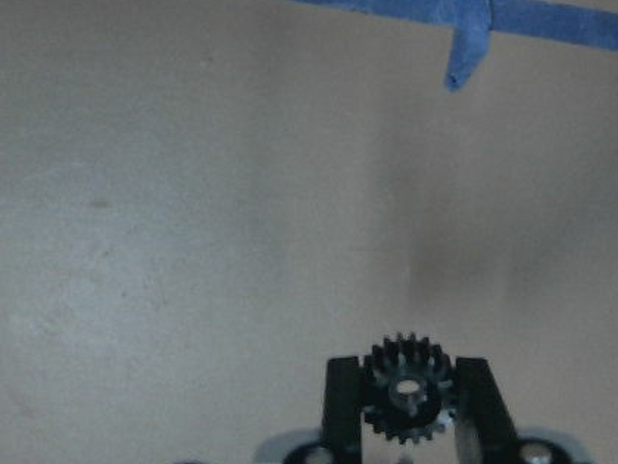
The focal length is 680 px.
Edge to edge, the small black bearing gear located at (406, 371) spans 1.9 cm.
